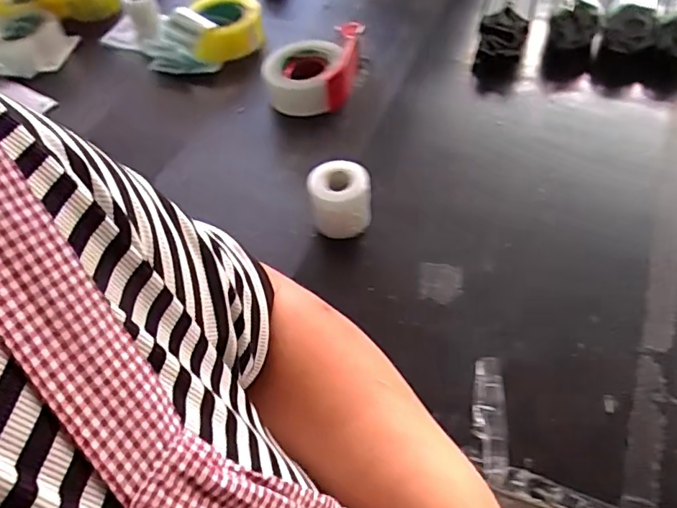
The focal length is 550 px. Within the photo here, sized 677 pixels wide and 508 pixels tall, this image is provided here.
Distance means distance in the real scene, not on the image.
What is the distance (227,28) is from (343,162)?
0.400 metres

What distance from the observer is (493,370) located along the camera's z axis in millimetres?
524

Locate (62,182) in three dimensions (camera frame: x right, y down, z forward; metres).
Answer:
(-0.106, -0.028, 0.213)

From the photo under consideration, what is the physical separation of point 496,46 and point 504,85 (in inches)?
2.59

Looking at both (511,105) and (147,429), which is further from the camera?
(511,105)

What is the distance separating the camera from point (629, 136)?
2.249ft

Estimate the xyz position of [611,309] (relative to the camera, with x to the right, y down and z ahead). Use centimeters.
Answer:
(28.1, 5.6, 56.6)

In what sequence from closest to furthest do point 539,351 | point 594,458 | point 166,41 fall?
point 594,458, point 539,351, point 166,41

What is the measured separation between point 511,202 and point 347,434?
42.1cm

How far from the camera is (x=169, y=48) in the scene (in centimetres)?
88.4

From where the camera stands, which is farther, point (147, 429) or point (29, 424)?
point (147, 429)

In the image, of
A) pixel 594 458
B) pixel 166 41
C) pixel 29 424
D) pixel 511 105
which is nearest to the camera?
pixel 29 424

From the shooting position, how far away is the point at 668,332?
1.756 ft

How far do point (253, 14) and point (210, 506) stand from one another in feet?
2.613

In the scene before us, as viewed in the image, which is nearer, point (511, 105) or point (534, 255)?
point (534, 255)

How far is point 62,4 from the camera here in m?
0.983

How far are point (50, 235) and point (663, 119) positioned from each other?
0.760m

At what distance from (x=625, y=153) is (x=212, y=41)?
24.73 inches

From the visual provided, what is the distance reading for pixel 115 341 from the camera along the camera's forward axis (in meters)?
0.199

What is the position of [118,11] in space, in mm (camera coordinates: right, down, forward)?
(-383, -421, 960)

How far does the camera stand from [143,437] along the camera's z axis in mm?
195

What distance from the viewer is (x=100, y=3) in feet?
3.184

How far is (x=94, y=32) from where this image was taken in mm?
948
